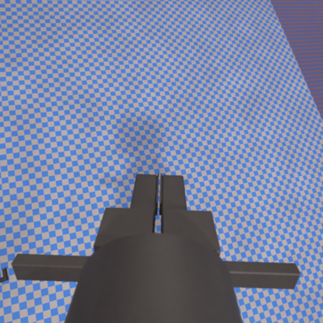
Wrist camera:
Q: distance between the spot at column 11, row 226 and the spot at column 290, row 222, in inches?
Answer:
17.0 inches.
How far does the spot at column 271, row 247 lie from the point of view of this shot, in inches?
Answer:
16.5 inches.
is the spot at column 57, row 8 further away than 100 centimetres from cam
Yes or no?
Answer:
No.
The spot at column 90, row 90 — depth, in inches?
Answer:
17.2 inches.
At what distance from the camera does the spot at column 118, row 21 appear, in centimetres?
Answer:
49.3 centimetres.
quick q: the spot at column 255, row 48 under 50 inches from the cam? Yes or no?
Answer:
Yes.
